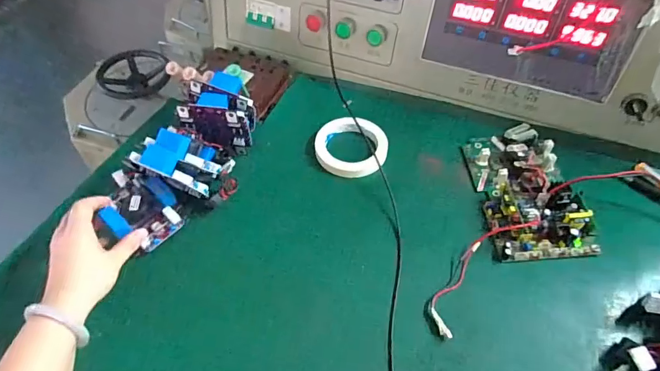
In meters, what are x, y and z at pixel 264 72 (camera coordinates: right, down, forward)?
(-0.109, -0.188, 0.708)

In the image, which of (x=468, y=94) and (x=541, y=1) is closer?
(x=541, y=1)

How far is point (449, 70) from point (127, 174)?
0.480 meters

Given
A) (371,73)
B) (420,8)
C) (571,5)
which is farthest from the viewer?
(371,73)

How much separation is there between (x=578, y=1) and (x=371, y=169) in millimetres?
329

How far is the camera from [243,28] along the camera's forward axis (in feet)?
2.400

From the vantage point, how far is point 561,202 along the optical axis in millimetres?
540

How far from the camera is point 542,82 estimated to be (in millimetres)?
593

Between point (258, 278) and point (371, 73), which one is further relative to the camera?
point (371, 73)

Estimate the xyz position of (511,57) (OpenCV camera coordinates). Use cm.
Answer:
(25.0, -17.6, 58.7)

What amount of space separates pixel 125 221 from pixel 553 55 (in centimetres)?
59.2

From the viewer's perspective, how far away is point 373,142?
0.617 m

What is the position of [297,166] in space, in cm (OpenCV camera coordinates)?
(-4.6, -2.7, 61.3)

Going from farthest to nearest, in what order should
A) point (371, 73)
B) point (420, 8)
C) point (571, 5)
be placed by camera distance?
1. point (371, 73)
2. point (420, 8)
3. point (571, 5)

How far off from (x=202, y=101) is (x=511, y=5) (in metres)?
0.431

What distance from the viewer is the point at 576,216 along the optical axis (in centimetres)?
50.7

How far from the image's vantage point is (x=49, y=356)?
0.379m

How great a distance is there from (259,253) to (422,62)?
1.219 feet

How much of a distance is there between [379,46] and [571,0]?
26.0 cm

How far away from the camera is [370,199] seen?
577 mm

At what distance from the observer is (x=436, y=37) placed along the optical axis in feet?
2.030

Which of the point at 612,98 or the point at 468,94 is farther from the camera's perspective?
the point at 468,94

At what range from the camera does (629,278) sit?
53.1cm
